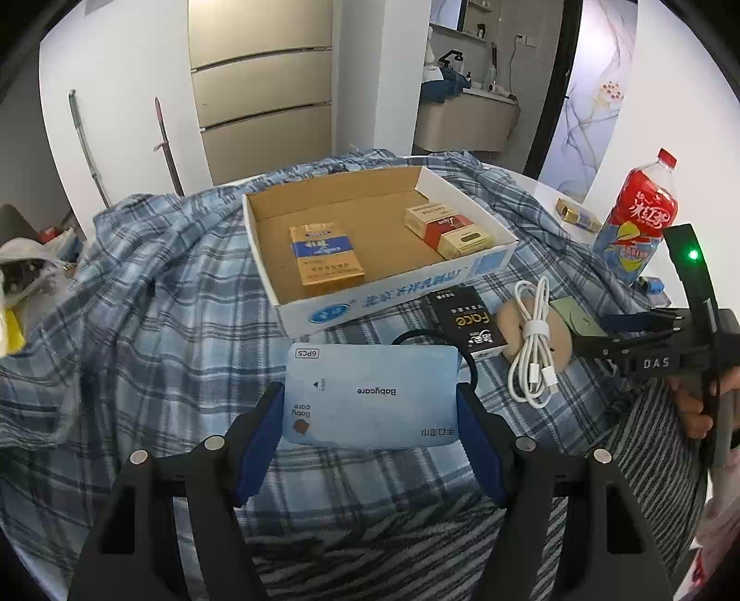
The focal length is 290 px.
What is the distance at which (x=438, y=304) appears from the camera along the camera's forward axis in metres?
0.22

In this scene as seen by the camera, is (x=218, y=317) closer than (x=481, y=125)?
Yes

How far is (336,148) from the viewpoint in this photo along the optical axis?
5.272 feet

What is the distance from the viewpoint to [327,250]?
0.828 feet

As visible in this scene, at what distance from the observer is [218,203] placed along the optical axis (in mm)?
335

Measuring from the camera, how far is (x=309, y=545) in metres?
0.11

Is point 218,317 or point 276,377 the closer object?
point 276,377

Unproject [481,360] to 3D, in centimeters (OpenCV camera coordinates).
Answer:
(8.9, 3.9, 21.4)

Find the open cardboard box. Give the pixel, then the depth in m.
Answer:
[397,296], 0.227 m

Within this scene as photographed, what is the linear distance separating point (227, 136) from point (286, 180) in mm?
780

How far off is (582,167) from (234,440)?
2.16 metres

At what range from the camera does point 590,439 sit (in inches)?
6.58

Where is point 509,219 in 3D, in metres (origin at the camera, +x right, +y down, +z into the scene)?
(0.192, -0.127, 0.343)

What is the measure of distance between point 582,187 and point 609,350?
193.8cm

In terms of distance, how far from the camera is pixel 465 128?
1.34 meters

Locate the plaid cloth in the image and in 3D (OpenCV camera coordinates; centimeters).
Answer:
[153,296], at (-21.2, -1.6, 21.9)

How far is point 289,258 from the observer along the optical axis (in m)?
0.27

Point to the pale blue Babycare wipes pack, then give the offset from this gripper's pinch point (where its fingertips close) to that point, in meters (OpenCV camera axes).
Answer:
(370, 397), offset (0.000, -0.001, -0.021)

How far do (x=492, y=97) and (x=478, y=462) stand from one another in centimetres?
185.4
